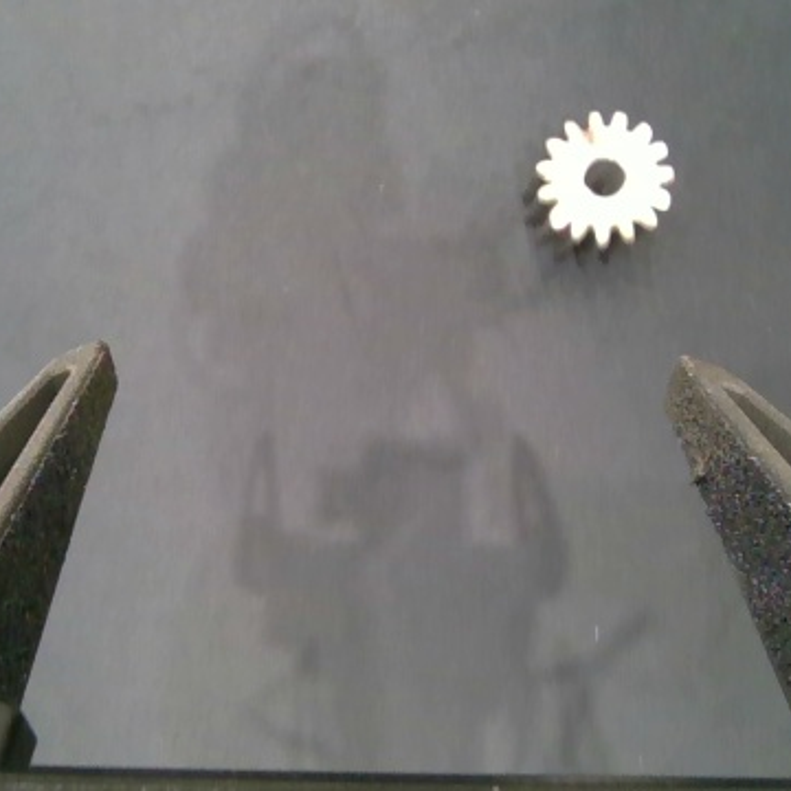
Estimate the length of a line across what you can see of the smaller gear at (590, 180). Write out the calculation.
Actual span ≈ 4.8 cm
Opposite edges: (541, 180), (671, 180)
Apparent span = 671 - 541 = 130 px
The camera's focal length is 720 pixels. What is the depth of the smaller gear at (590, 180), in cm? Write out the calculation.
Depth = focal length * actual span / apparent span = 720 * 4.8 / 130 = 26.6 cm
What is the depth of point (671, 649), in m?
0.288
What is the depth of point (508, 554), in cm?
29.6
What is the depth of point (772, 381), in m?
0.290
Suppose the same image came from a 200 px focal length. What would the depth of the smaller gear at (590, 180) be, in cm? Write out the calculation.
Depth = focal length * actual span / apparent span = 200 * 4.8 / 130 = 7.4 cm
